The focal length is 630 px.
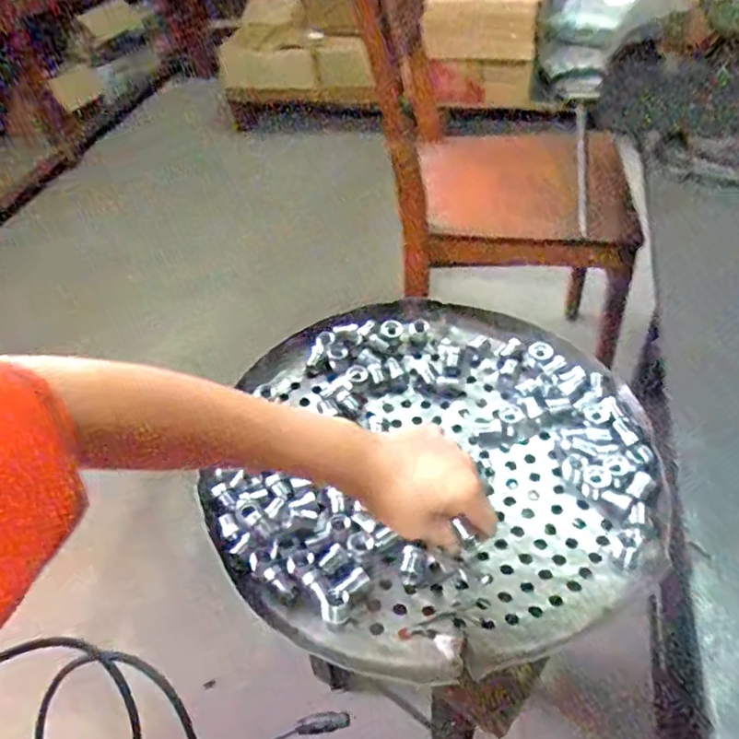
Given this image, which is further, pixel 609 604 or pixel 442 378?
pixel 442 378

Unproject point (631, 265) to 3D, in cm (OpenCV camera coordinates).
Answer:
(41.6, -16.5, 99.9)

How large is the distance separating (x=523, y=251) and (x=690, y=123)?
0.298 m

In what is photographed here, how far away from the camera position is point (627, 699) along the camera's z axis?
742mm

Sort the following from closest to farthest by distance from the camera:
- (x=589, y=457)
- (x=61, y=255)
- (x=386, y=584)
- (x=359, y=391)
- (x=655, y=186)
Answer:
(x=61, y=255)
(x=386, y=584)
(x=589, y=457)
(x=359, y=391)
(x=655, y=186)

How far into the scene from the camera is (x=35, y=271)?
1.409 feet

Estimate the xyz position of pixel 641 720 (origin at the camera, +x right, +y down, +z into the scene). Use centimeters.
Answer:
(31.5, 40.6, 72.9)

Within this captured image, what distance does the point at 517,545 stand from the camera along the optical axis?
507mm

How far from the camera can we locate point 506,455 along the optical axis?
0.580 metres

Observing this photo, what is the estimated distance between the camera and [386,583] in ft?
1.556

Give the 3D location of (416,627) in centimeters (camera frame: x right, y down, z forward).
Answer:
(3.3, 18.4, 44.9)

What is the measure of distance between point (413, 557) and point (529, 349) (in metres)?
0.259

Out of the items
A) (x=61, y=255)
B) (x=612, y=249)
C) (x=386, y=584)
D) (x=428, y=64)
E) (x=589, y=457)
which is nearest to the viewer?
(x=61, y=255)

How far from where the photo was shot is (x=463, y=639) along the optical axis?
16.76 inches

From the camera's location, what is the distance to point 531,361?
0.636m

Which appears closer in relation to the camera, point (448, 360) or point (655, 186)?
point (448, 360)

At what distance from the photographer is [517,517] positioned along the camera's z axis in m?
0.531

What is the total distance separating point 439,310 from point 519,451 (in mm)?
180

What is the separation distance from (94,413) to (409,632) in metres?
0.264

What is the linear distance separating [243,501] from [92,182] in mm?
279

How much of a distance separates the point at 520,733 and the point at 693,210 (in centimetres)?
73.8

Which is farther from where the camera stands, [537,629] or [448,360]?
[448,360]

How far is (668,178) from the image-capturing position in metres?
0.890
